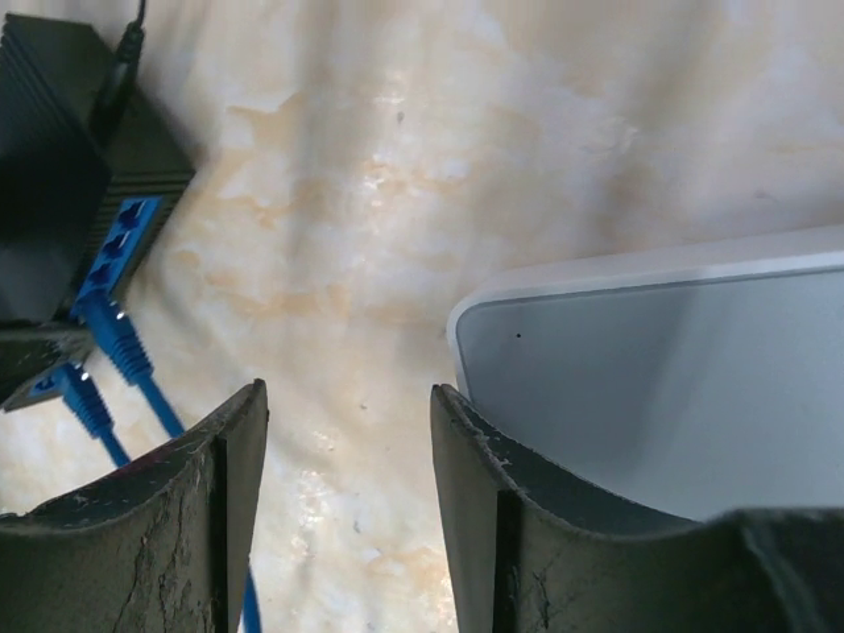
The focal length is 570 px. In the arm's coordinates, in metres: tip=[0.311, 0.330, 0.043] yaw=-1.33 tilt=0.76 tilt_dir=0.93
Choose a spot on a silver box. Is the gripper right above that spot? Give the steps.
Silver box: pixel (702, 369)
Where the gripper would land: (396, 364)
Offset right in the image ~ 0.077 m
Offset up in the image ~ 0.023 m
Image right, in the arm's axes = (cos(yaw), sin(yaw)) = (cos(-1.33), sin(-1.33)) = (0.238, -0.971)
Image up, in the arm's axes = (-sin(yaw), cos(yaw)) = (0.971, 0.238)
Move = offset right * image right + offset up * image up = 0.077 * (0.238, -0.971) + 0.023 * (0.971, 0.238) = (0.041, -0.069) m
New position = tip + move = (0.311, 0.330) + (0.041, -0.069) = (0.352, 0.261) m
Length of the move = sqrt(0.041**2 + (-0.069)**2) = 0.080 m
Lined up (within 0.02 m)? 0.080 >= 0.02, so no
